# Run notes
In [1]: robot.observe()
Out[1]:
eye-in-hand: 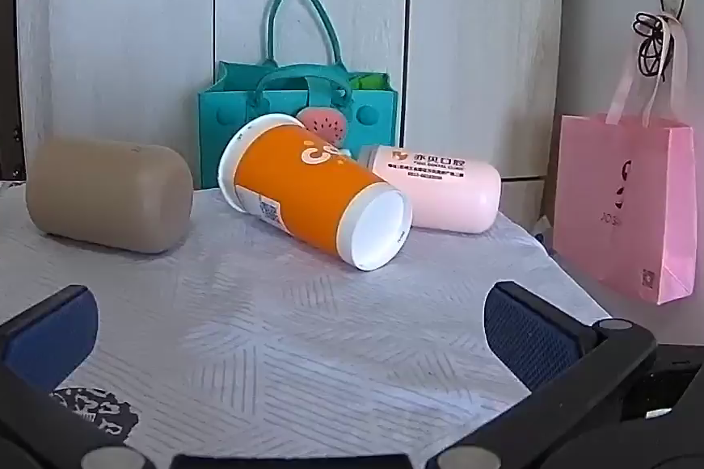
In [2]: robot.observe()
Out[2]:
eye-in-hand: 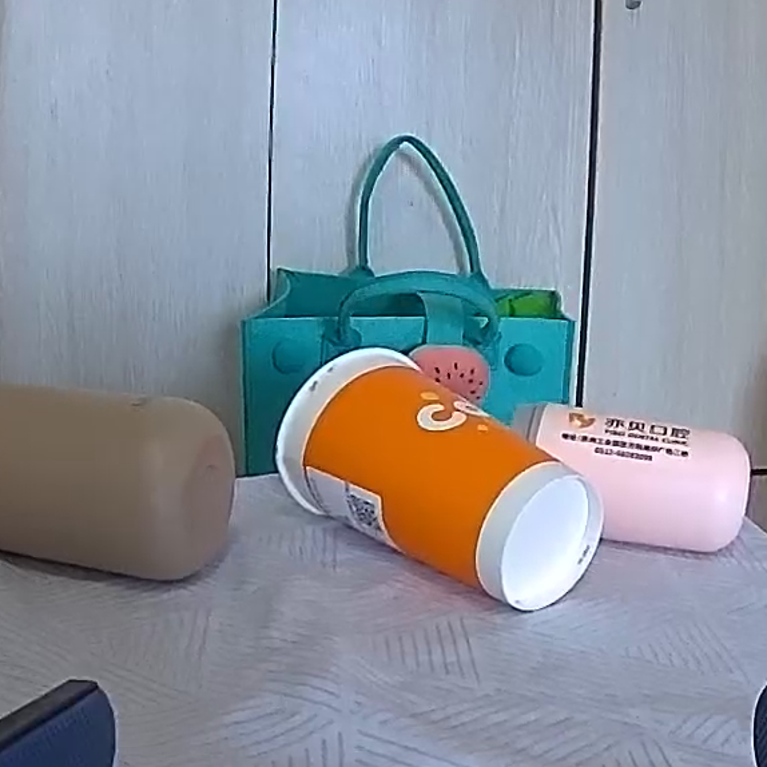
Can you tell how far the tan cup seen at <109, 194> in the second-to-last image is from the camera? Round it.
The camera is 38 cm from the tan cup seen at <109, 194> in the second-to-last image.
